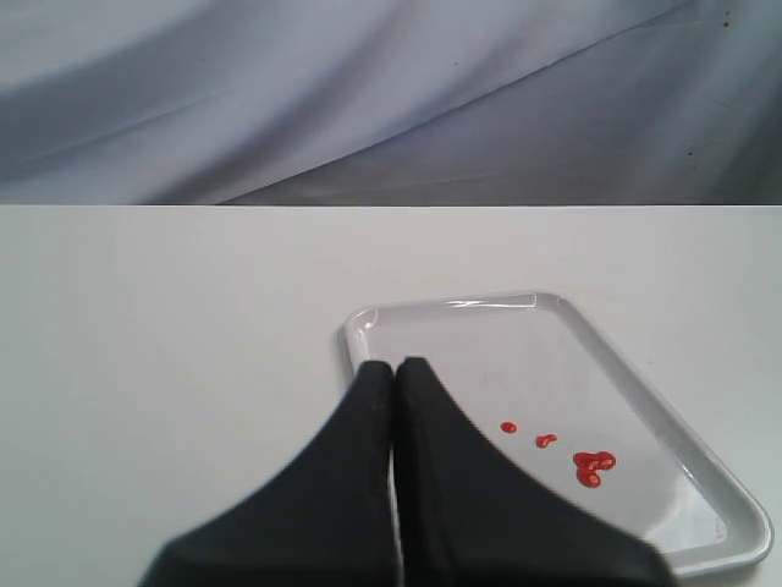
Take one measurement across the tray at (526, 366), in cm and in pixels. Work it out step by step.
True span: about 26.7 cm
Edge pixels: (413, 303), (771, 534)
Apparent span = sqrt((771 - 413)^2 + (534 - 303)^2) = 426 px
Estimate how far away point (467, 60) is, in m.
1.081
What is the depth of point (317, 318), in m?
0.479
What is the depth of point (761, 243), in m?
0.618
